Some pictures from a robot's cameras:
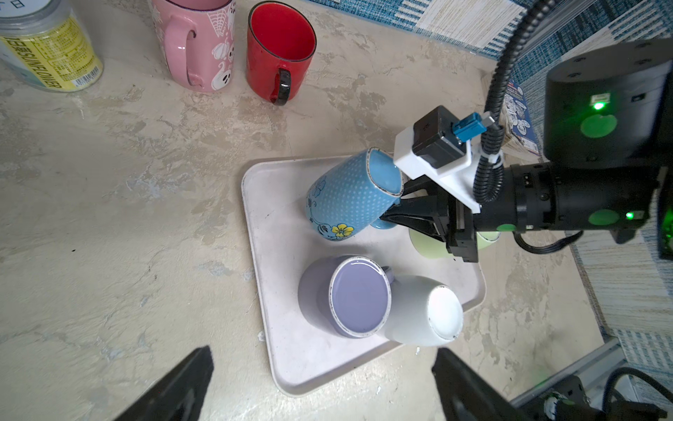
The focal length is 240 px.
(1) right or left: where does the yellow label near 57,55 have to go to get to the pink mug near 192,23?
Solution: right
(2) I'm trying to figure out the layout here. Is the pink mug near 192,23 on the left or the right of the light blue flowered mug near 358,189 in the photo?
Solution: left
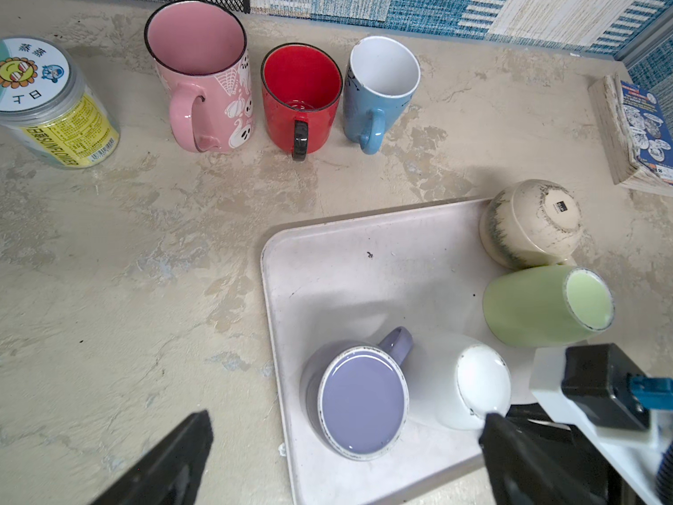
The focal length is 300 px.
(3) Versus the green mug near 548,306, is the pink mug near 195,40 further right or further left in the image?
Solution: left
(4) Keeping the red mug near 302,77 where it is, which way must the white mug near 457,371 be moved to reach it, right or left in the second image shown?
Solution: left
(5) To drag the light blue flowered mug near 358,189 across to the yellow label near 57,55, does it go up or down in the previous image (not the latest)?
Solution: up
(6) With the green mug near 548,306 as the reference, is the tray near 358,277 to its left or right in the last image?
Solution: left
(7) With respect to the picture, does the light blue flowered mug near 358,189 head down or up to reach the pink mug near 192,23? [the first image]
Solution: up
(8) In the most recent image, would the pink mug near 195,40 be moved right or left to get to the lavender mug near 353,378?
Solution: right
